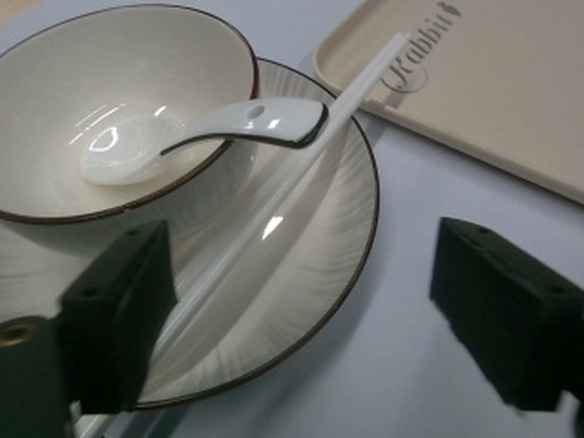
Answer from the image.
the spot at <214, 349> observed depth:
155 mm.
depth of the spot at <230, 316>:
165 mm.
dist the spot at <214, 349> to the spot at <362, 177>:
95 mm.
